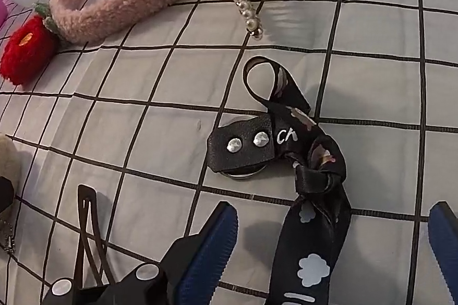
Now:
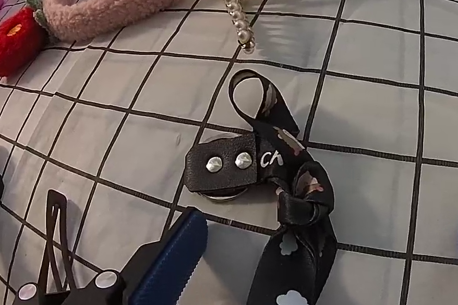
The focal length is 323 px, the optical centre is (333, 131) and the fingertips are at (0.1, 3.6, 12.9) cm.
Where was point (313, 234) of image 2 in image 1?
[329, 201]
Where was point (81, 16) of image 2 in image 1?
[92, 19]
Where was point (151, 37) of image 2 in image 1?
[162, 31]
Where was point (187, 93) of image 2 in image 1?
[203, 81]
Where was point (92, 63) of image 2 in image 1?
[107, 62]
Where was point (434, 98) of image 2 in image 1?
[435, 70]
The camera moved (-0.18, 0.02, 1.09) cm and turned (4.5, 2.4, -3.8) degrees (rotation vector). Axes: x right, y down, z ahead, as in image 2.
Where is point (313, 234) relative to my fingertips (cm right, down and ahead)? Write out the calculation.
In image 1: (329, 201)
Lens distortion: small
With the camera's turn undone = (329, 201) rotated by (-4.5, -2.4, 3.8) degrees = (310, 227)
Parallax in y = 227 - 234 = -7 px, too small to triangulate
Depth ≈ 10.6 cm
Right of the camera = (x - centre x) * depth / focal length = (313 - 333) * 10.6 / 323 = -0.7 cm
Down from the camera = (y - centre y) * depth / focal length = (234 - 131) * 10.6 / 323 = 3.4 cm
From the fingertips = (right, down, depth) - fingertips = (-0.7, 3.4, 10.6) - (0.1, 3.6, 12.9) = (-0.8, -0.2, -2.3) cm
Between the fingers? yes
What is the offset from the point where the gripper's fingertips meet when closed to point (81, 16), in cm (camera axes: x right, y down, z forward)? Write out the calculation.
In image 1: (92, 19)
Lens distortion: too large to triangulate
Depth ≈ 15.2 cm
Right of the camera ≈ -16.4 cm
Down from the camera ≈ -7.5 cm
From the fingertips = (right, down, depth) - fingertips = (-16.4, -7.5, 15.2) - (0.1, 3.6, 12.9) = (-16.5, -11.1, 2.3) cm
Between the fingers? no
